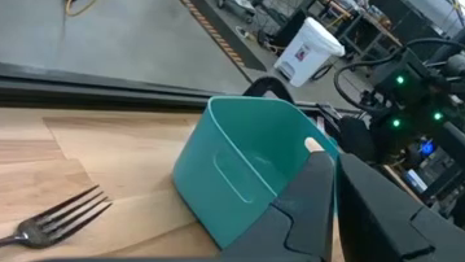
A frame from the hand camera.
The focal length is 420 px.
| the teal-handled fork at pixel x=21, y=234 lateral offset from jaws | left: 17 cm |
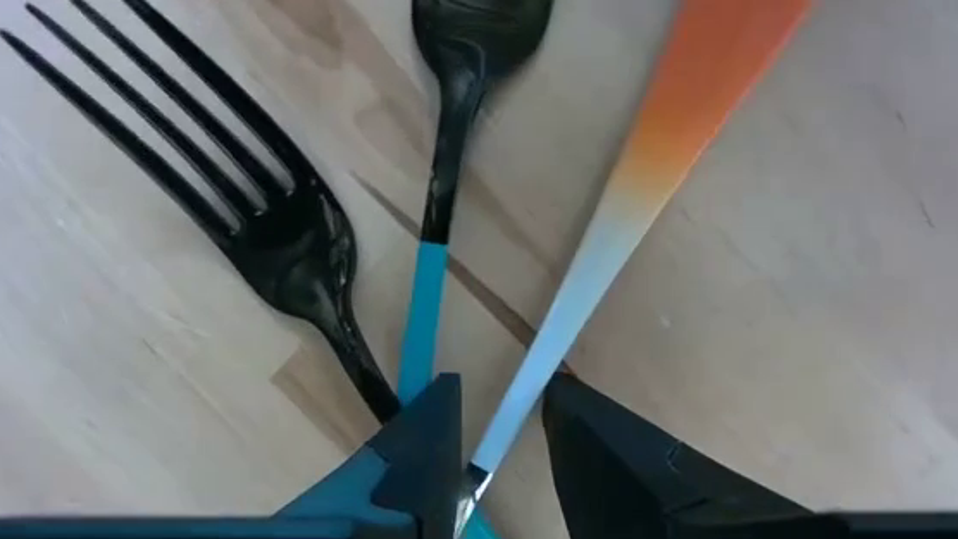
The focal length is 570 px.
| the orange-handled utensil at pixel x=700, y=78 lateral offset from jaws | right: 3 cm |
